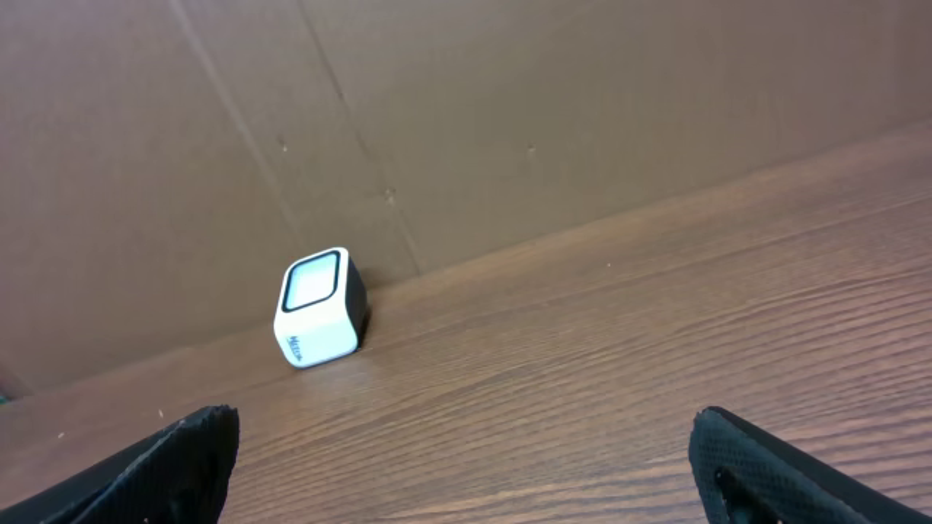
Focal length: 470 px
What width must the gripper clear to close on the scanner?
11.5 cm

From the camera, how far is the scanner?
52.6 cm

